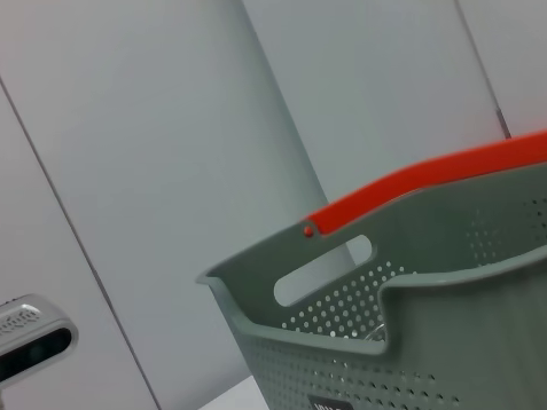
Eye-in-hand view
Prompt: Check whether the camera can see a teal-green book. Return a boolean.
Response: False

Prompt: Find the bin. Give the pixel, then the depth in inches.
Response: 465,332, 11.4 inches

